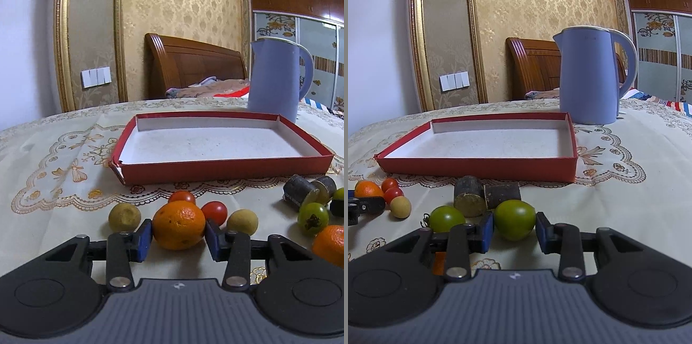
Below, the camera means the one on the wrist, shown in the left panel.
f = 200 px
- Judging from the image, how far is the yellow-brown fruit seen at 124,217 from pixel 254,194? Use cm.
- Estimated: 14.7 cm.
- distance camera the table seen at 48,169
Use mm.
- 278 mm.
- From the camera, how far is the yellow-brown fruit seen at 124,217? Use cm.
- Somewhere near 16.5 cm.
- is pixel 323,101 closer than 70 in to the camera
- no
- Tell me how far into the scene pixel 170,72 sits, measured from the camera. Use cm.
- 120.2 cm, roughly.
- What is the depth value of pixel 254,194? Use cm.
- Roughly 21.7 cm.
